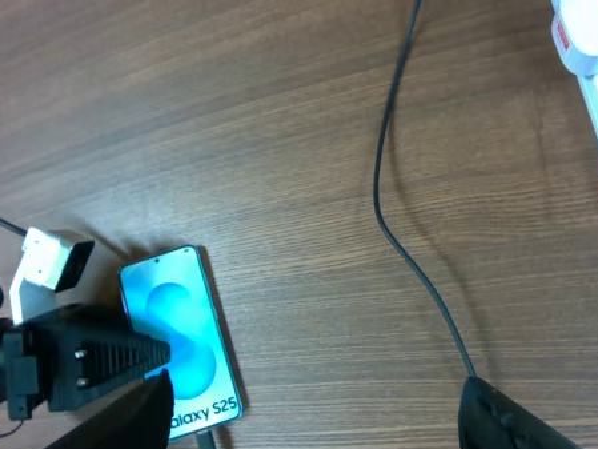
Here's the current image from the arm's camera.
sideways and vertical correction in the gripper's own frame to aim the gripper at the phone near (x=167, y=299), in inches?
left by 4.8 in, down by 4.7 in

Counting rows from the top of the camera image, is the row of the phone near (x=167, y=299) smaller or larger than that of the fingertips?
smaller

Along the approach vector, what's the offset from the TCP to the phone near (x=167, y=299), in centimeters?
22.7 cm

